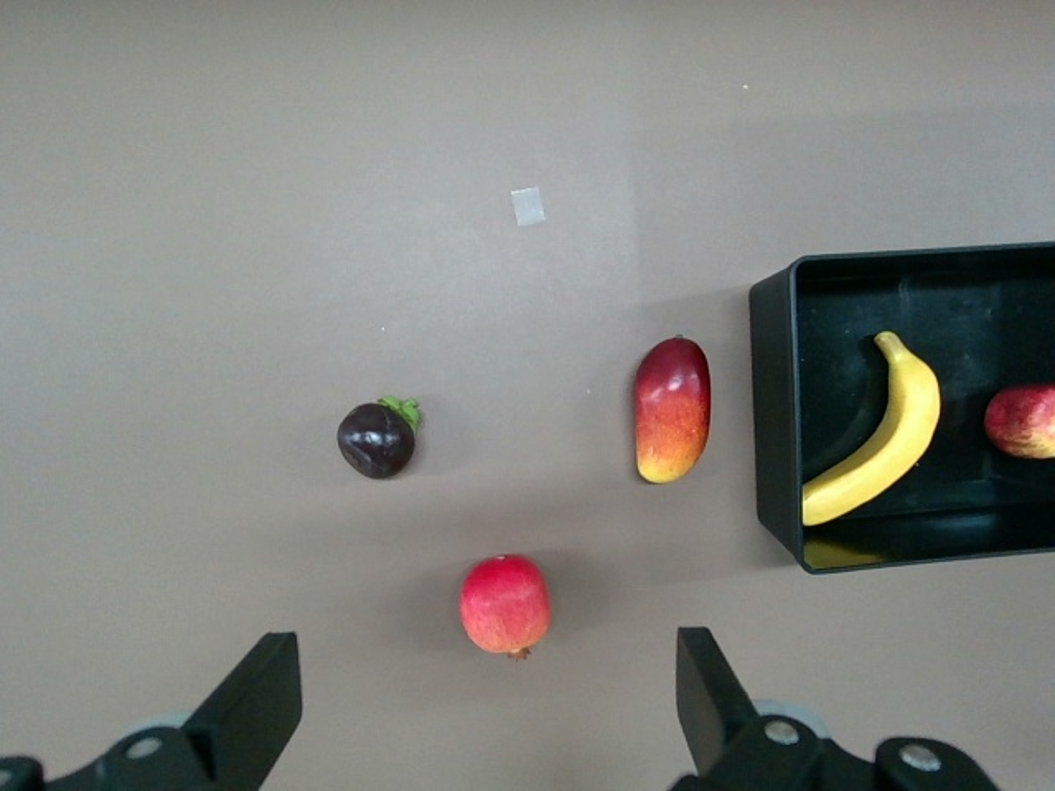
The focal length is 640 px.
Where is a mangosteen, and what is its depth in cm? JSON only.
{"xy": [378, 439], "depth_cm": 49.7}
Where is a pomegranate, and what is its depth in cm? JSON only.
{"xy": [505, 602], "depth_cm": 50.3}
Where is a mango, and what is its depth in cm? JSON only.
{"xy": [673, 409], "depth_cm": 51.4}
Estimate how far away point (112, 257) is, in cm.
52.6
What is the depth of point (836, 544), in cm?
53.5
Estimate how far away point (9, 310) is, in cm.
52.4
